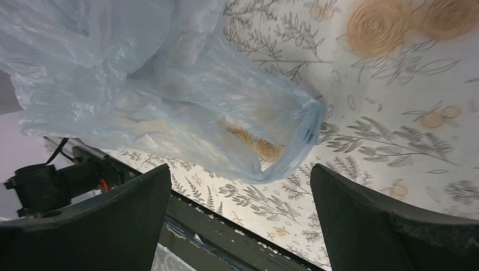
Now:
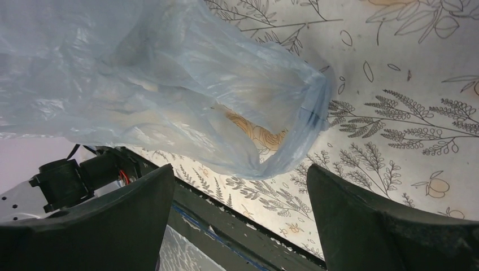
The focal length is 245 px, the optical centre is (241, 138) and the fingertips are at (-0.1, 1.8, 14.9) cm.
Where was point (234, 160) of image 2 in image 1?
[238, 167]
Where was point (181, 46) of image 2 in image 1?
[195, 67]
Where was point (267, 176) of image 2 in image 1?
[268, 181]
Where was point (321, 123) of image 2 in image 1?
[315, 139]
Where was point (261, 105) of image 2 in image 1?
[266, 122]
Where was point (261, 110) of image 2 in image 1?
[266, 126]
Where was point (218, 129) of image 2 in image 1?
[223, 140]
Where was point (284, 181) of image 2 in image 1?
[276, 189]
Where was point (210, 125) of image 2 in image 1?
[215, 137]
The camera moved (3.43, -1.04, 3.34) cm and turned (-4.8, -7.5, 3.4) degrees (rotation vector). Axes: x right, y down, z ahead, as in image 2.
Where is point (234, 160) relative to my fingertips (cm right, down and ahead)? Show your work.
Match in image 1: (238, 167)
Lens distortion: small
Corrected for the turn = (238, 167) rotated by (4.8, 7.5, -3.4) degrees = (271, 146)
Shift in x = 271 - 234 = 37 px
Pixels from centre = 271 - 241 = 30 px
Depth = (focal length * move right - pixels from centre * move ahead) / shift = (245 * 3.43 - 30 * 3.34) / 37 = (840.35 - 100.2) / 37 = 740.15 / 37 = 20.0 cm
Right of the camera = (x - centre x) * depth / focal length = (234 - 241) * 20.0 / 245 = -0.6 cm
Down from the camera = (y - centre y) * depth / focal length = (160 - 138) * 20.0 / 245 = 1.8 cm
From the fingertips = (right, down, depth) - fingertips = (-0.6, 1.8, 20.0) - (-0.1, 1.8, 14.9) = (-0.5, 0.0, 5.1) cm
Would the fingertips close on that exact spot? no
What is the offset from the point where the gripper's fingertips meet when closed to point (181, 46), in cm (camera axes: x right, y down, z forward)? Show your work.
Match in image 1: (195, 67)
Lens distortion: small
Corrected for the turn = (195, 67) rotated by (4.8, 7.5, -3.4) degrees = (222, 48)
Shift in x = 222 - 181 = 41 px
Pixels from centre = 222 - 241 = -19 px
Depth = (focal length * move right - pixels from centre * move ahead) / shift = (245 * 3.43 - (-19) * 3.34) / 41 = (840.35 - (-63.46)) / 41 = 903.81 / 41 = 22.0 cm
Right of the camera = (x - centre x) * depth / focal length = (181 - 241) * 22.0 / 245 = -5.4 cm
Down from the camera = (y - centre y) * depth / focal length = (46 - 138) * 22.0 / 245 = -8.3 cm
From the fingertips = (right, down, depth) - fingertips = (-5.4, -8.3, 22.0) - (-0.1, 1.8, 14.9) = (-5.3, -10.1, 7.1) cm
Would the fingertips close on that exact spot? no
